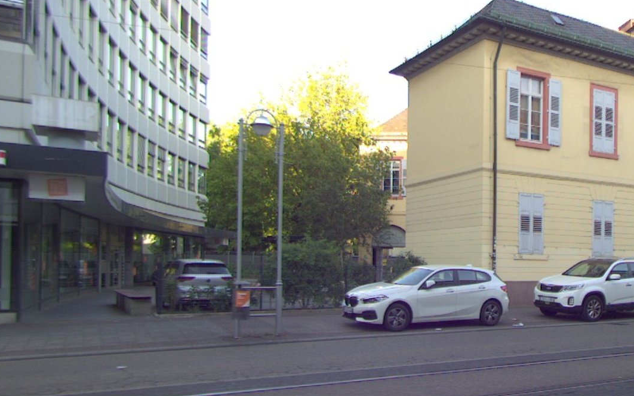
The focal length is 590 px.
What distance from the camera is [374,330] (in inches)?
496

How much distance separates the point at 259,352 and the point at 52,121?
22.9ft

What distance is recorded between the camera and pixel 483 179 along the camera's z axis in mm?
19004

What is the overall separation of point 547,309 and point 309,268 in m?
7.15

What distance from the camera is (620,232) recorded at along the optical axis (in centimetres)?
2110

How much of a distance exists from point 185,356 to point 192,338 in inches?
71.2

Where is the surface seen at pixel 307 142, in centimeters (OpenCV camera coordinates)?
(-33, -255, 2967)

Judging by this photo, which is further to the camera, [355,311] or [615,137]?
[615,137]

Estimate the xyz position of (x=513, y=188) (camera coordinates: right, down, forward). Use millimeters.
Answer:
(6704, -359, 19437)

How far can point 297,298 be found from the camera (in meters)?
17.2

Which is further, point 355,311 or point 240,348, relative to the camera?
point 355,311

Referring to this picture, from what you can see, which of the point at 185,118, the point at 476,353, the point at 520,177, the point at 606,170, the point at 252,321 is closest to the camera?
the point at 476,353

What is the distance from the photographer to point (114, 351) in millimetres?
10346

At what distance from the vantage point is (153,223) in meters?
35.3

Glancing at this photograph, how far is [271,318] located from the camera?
14.5 m

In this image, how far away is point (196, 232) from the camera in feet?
152

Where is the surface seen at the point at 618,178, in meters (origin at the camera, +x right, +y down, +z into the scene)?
(11.51, -0.80, 21.16)

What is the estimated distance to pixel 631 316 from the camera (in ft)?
50.2

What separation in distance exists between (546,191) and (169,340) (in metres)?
14.0

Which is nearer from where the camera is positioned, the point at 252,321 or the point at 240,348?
the point at 240,348

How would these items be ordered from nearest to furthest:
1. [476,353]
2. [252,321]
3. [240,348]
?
1. [476,353]
2. [240,348]
3. [252,321]

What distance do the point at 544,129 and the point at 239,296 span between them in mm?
13251

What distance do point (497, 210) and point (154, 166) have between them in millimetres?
24055
